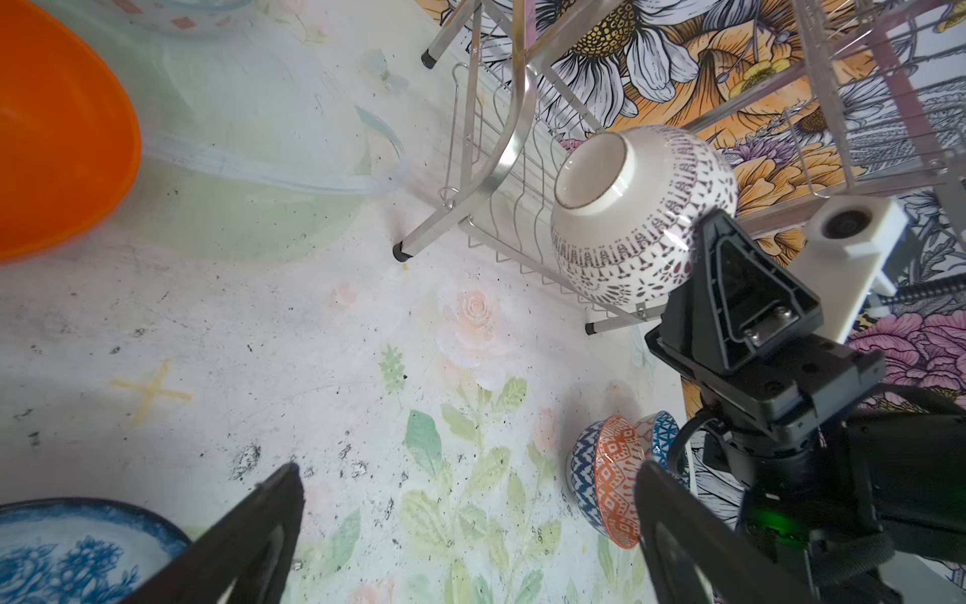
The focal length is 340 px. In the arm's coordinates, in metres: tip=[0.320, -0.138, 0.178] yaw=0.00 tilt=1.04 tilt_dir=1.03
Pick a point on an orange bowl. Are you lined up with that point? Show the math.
Orange bowl: pixel (68, 120)
Spot straight below the gripper: (289, 457)
Error right in the image ≈ -0.128 m
Error up in the image ≈ 0.139 m
Image right, in the arm's axes = (cos(yaw), sin(yaw)) = (cos(0.00), sin(0.00)) = (1.000, 0.000)
Image up, in the arm's axes = (-sin(yaw), cos(yaw)) = (0.000, 1.000)
Move = error right × image right + error up × image up = -0.128 × (1.000, 0.000) + 0.139 × (0.000, 1.000) = (-0.128, 0.139) m
New position = tip + move = (0.320, -0.138) + (-0.128, 0.139) = (0.192, 0.001) m
Length of the move = √((-0.128)² + 0.139²) = 0.189 m
Lined up (within 0.02 m)? 0.189 ≥ 0.02, so no
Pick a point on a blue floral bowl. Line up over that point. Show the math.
Blue floral bowl: pixel (82, 550)
Spot straight below the gripper: (289, 457)
Error right in the image ≈ -0.079 m
Error up in the image ≈ -0.029 m
Image right, in the arm's axes = (cos(yaw), sin(yaw)) = (cos(0.00), sin(0.00)) = (1.000, 0.000)
Image up, in the arm's axes = (-sin(yaw), cos(yaw)) = (0.000, 1.000)
Move = error right × image right + error up × image up = -0.079 × (1.000, 0.000) + (-0.029) × (0.000, 1.000) = (-0.079, -0.029) m
New position = tip + move = (0.320, -0.138) + (-0.079, -0.029) = (0.241, -0.167) m
Length of the move = √((-0.079)² + (-0.029)²) = 0.084 m
Already lined up (within 0.02 m)? 0.084 ≥ 0.02, so no
